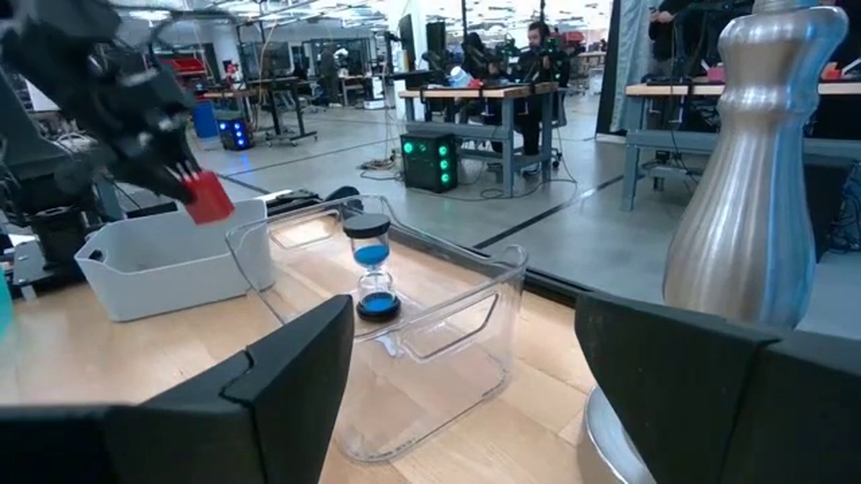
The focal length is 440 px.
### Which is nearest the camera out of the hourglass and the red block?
hourglass

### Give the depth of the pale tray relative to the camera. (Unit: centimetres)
48.4

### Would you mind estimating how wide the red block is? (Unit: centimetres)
4.3

